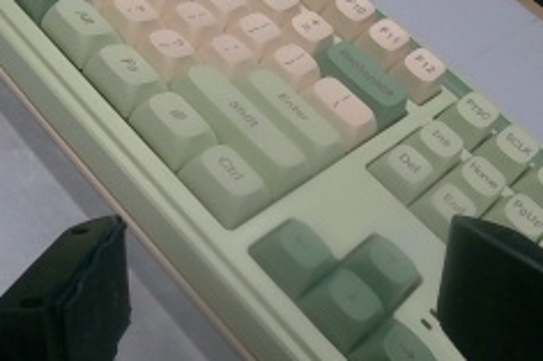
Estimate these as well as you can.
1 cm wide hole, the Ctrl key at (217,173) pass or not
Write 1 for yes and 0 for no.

0

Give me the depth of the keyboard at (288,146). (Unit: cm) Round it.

Seen from the camera, the keyboard at (288,146) lies at a depth of 15 cm.

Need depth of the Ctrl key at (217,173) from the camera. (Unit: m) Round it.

From where the picture was taken, the Ctrl key at (217,173) is about 0.14 m away.

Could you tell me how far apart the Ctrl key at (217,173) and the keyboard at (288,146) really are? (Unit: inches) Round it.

From the Ctrl key at (217,173) to the keyboard at (288,146) it is 1 in.

